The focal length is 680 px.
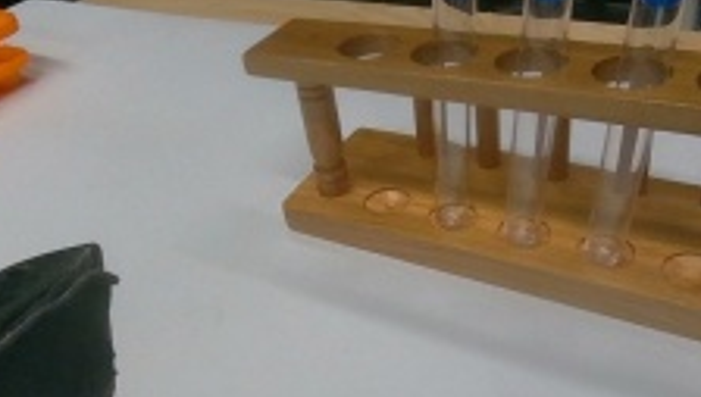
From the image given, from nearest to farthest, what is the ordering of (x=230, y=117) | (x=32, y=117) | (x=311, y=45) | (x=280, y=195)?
(x=311, y=45) < (x=280, y=195) < (x=230, y=117) < (x=32, y=117)

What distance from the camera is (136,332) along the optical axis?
0.269m

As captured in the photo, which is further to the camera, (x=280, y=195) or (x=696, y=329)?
(x=280, y=195)

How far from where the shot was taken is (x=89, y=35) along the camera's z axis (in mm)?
557

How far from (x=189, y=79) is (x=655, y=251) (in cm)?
32.1

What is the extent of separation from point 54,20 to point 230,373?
0.473 m

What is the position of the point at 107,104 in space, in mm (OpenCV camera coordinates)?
(-156, -60, 446)

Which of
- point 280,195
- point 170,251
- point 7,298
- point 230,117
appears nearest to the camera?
point 7,298

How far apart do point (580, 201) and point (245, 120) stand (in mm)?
205

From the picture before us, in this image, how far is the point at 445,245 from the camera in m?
0.259

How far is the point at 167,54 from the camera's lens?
0.498 meters

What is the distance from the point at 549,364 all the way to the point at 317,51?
0.135m

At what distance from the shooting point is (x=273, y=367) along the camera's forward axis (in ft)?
0.793

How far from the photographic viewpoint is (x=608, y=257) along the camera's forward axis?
9.32 inches

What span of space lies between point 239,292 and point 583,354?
13.5 cm

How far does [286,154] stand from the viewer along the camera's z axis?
35.9cm

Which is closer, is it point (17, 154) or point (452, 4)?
point (452, 4)

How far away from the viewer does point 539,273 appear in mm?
241

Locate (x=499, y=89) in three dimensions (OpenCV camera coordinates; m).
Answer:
(0.046, -0.033, 0.209)

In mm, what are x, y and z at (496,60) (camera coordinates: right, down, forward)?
(47, -44, 221)

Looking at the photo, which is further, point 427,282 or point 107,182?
point 107,182

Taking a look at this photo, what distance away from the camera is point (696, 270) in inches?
8.95

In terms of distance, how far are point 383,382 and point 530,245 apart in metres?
0.075
